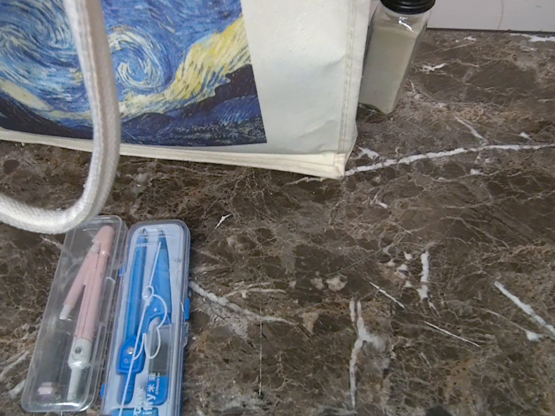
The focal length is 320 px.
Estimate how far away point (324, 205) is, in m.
0.29
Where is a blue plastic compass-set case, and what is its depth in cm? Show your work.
Pixel: (141, 339)
Edge pixels: (39, 330), (186, 342)
Size in the image = sqrt((186 - 39)^2 + (342 - 330)^2) = 147 px
Real size: about 11.0 cm
Distance from the camera = focal length * real size / size in the image = 320 * 11.0 / 147 = 23.9 cm
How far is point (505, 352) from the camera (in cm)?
23.1
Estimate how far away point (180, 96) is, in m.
0.21
